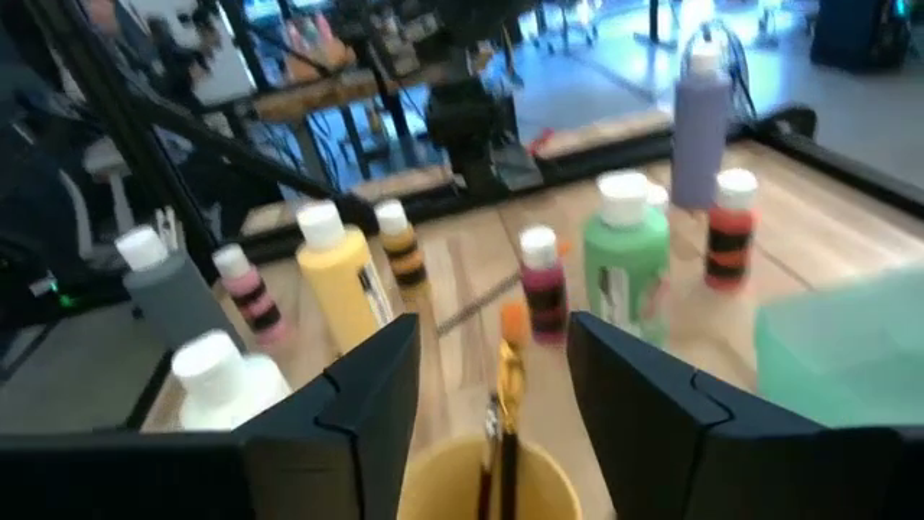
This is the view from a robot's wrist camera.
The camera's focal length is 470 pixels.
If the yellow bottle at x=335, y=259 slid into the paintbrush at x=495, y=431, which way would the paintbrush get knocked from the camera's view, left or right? Right.
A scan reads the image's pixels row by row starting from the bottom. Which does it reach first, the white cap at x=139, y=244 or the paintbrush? The paintbrush.
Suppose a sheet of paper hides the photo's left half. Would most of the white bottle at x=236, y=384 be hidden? Yes.
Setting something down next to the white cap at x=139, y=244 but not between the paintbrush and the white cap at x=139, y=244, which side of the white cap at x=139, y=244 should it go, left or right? Left.
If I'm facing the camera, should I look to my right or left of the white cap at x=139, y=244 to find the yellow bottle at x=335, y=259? Left.
